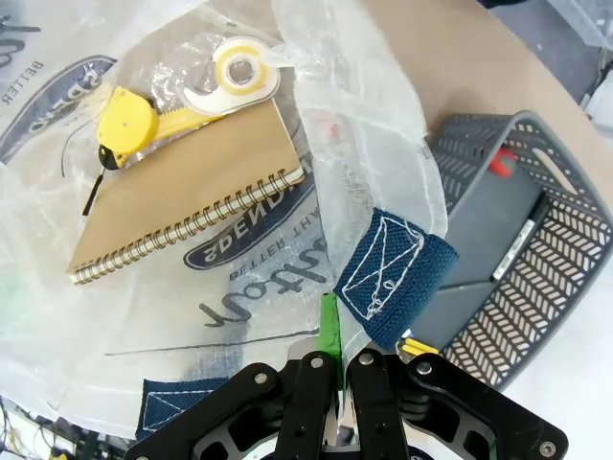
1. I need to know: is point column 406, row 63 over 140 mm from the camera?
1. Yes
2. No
1.
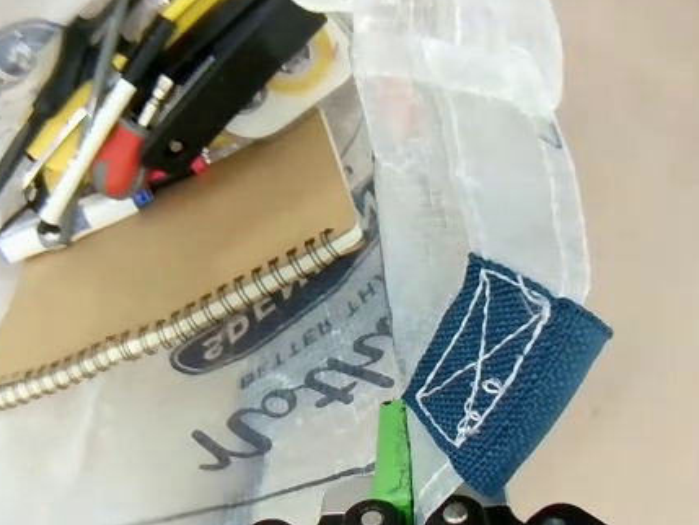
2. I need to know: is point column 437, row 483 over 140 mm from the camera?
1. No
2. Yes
1.
